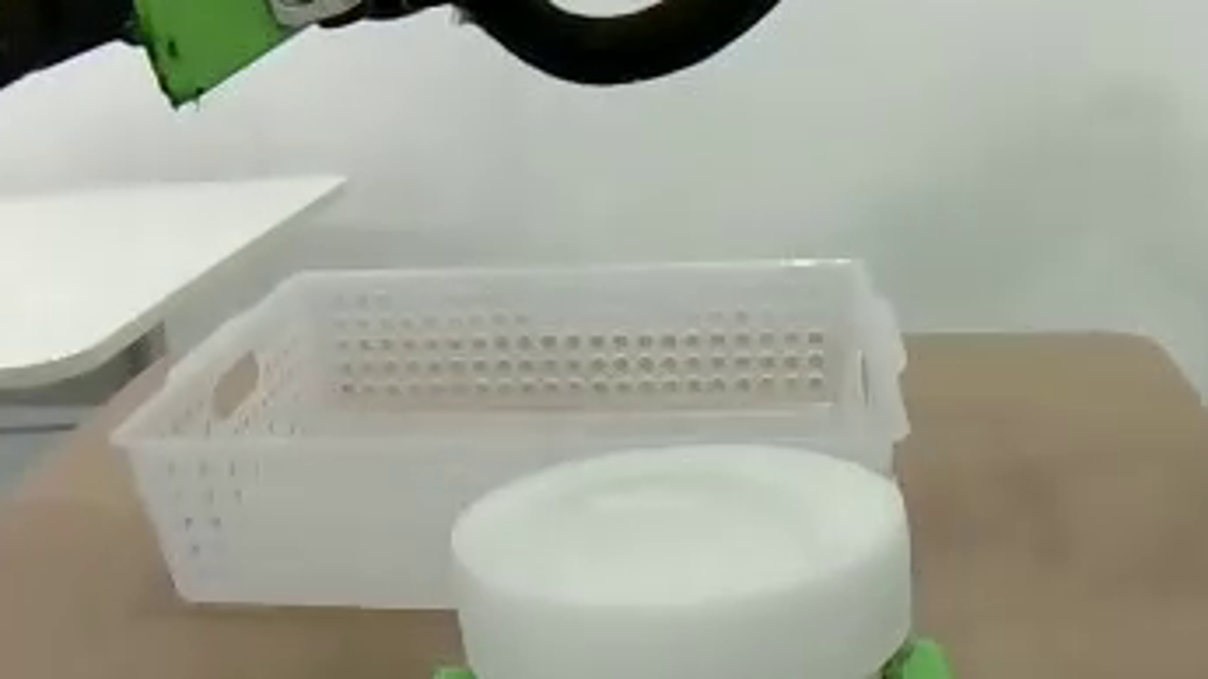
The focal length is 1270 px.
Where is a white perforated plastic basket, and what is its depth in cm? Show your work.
Location: (309, 456)
Edge pixels: (117, 444), (904, 426)
Span in the image = sqrt((904 - 117)^2 + (444 - 426)^2) = 787 px
Physical span ≈ 28.3 cm
Distance = focal length * physical span / span in the image = 1270 * 28.3 / 787 = 45.7 cm
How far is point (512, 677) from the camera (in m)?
0.128
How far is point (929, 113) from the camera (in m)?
1.304
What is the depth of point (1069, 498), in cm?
51.1
